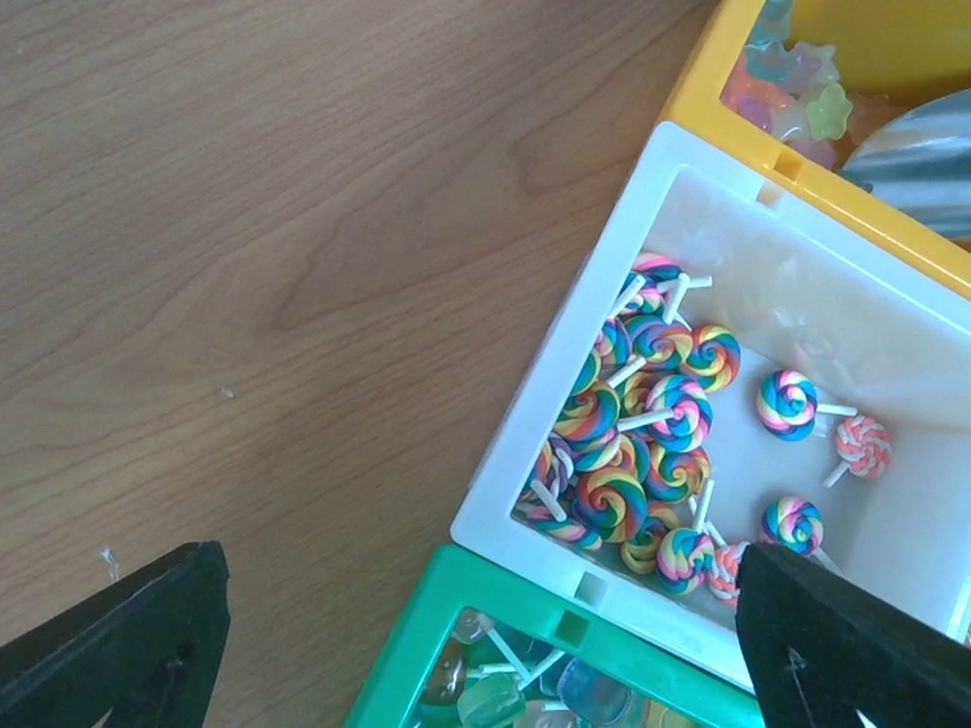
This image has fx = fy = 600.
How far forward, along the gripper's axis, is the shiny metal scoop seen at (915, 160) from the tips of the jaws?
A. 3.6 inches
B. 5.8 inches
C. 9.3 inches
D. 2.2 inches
B
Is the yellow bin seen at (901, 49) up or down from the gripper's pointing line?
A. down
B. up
B
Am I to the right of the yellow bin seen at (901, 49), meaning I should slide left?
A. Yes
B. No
B
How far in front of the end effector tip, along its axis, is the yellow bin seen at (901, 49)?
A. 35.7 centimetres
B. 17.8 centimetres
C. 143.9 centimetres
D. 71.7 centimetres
B
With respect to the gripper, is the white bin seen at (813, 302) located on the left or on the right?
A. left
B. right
B
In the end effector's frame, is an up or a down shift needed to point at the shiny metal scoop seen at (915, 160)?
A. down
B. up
B
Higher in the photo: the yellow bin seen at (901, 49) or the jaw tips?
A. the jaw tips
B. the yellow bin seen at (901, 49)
B
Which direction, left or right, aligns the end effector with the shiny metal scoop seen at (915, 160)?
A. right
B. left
A
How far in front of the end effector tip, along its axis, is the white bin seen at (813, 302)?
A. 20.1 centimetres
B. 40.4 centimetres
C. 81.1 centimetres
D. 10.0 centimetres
D
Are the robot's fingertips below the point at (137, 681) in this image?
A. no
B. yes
A
